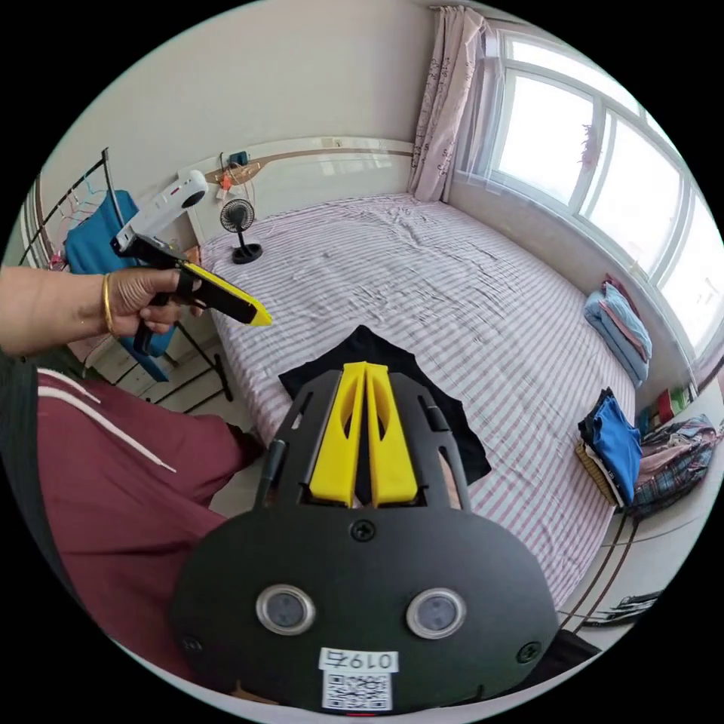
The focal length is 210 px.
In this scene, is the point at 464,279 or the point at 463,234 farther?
the point at 463,234

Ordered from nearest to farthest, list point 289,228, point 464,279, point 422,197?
point 464,279, point 289,228, point 422,197

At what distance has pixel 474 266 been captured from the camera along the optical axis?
1045mm

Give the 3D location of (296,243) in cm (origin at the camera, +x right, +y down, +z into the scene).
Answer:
(-40.4, -72.3, 107.8)

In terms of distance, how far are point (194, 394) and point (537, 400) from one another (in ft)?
6.431

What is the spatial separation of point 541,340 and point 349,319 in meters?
0.872

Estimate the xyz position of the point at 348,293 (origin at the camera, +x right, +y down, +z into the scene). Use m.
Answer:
(-0.072, -0.312, 0.861)

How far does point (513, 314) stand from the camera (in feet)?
2.752

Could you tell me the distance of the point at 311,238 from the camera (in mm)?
1117

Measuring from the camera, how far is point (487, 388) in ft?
2.082

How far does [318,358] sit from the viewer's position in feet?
2.140

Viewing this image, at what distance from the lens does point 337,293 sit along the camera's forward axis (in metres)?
0.857

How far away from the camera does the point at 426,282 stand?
3.067ft

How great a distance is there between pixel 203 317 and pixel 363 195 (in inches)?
67.24

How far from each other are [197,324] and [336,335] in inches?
52.33

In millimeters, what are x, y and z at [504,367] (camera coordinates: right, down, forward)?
(512, 0, 681)

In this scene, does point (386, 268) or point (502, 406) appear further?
point (386, 268)

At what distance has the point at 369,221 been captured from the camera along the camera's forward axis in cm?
129.1

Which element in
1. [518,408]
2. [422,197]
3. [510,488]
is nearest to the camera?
[510,488]

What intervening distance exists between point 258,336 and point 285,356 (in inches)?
5.93

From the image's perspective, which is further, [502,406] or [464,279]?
[464,279]

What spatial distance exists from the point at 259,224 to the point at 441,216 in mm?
1465

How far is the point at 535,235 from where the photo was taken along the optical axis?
122.4cm
